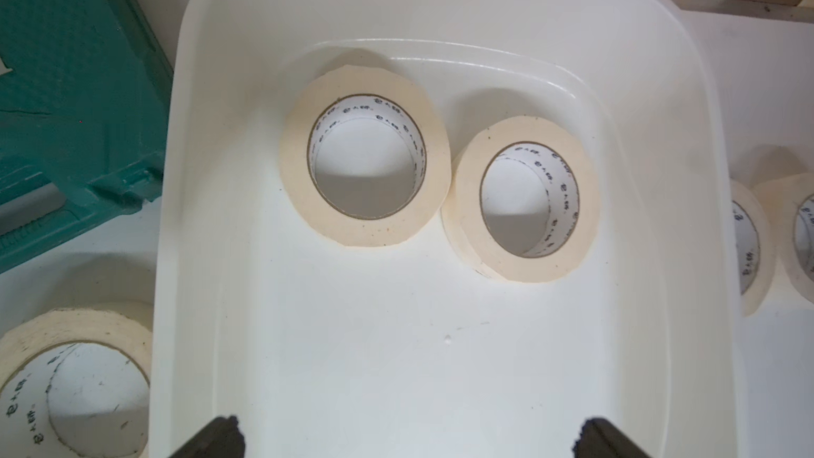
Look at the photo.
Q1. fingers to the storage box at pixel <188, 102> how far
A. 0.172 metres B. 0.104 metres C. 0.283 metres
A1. A

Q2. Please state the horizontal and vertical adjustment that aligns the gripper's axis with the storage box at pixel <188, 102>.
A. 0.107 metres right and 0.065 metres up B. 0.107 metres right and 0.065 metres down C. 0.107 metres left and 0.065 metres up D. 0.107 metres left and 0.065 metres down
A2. C

